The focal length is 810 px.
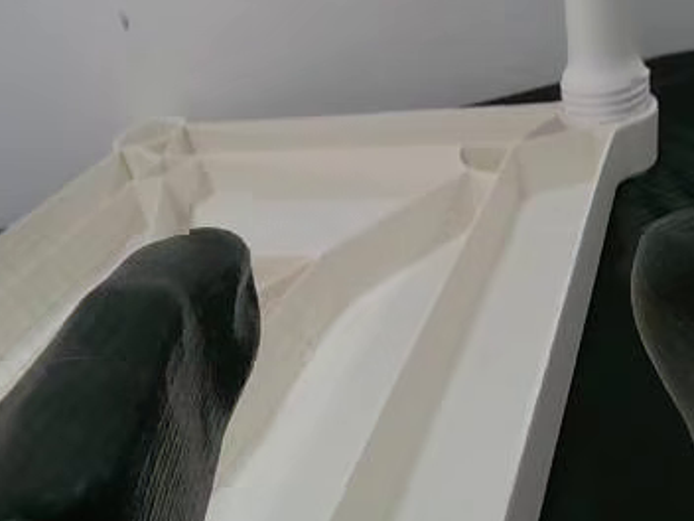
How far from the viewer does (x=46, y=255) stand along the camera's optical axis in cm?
45.9

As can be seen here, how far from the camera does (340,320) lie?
38.3cm

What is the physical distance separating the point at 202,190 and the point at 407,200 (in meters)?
0.15

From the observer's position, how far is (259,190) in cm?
51.2

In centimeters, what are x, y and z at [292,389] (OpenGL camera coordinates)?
(-2.3, -5.6, -35.4)

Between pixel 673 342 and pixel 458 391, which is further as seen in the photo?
pixel 458 391

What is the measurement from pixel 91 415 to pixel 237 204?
1.493 feet

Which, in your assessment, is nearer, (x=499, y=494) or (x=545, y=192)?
(x=499, y=494)

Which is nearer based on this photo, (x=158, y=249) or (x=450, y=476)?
(x=158, y=249)

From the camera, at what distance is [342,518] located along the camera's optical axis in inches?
10.39

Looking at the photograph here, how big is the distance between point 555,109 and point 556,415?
218 mm

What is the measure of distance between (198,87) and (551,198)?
0.28m

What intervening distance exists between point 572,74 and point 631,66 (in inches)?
1.26

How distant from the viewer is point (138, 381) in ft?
0.22

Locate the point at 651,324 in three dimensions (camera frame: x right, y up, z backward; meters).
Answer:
(0.036, -0.008, -0.095)

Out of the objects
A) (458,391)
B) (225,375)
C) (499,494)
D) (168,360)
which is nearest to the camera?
(168,360)

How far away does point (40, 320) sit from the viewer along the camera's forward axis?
0.43 meters

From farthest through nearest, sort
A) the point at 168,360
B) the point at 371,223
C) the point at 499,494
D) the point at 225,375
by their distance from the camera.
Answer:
the point at 371,223, the point at 499,494, the point at 225,375, the point at 168,360

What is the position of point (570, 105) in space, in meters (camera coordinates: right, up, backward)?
(0.124, 0.086, -0.434)

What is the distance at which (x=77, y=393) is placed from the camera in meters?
0.06

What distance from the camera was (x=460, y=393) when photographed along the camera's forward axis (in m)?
0.31

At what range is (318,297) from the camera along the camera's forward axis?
38.5 cm
